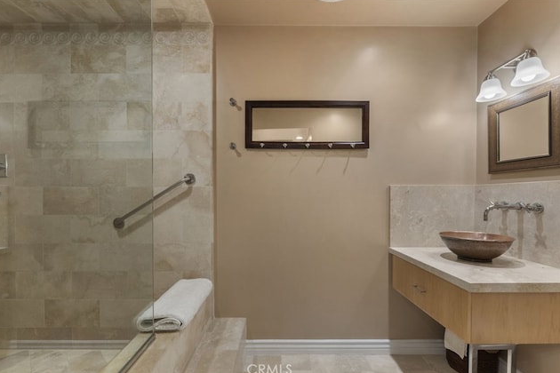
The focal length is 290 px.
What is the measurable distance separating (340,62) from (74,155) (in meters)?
1.87

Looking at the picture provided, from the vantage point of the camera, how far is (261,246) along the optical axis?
2.23 m

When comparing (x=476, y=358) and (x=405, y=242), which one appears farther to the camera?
(x=405, y=242)

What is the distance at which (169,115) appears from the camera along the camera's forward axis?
2.16m

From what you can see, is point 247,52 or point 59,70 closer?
point 59,70

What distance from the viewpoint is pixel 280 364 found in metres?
2.08

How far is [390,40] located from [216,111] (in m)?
1.43

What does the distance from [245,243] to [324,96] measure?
1.27 metres

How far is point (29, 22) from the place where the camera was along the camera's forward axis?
145 cm

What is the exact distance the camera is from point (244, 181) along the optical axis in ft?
7.30

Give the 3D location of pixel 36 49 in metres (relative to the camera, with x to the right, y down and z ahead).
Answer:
(-1.26, -0.71, 1.52)

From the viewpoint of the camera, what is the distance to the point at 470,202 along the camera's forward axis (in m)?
2.22

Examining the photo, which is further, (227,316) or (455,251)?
(227,316)

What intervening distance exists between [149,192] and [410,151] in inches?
74.1

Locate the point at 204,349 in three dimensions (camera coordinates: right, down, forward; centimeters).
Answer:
(-45, 96, 172)

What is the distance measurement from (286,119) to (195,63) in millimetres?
782

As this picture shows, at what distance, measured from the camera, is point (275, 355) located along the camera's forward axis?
7.18ft

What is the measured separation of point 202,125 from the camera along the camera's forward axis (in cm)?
215

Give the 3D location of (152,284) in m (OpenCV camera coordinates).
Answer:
(-0.74, 0.57, 1.70)

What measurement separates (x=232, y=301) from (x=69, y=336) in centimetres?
101

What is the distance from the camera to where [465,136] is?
224 centimetres
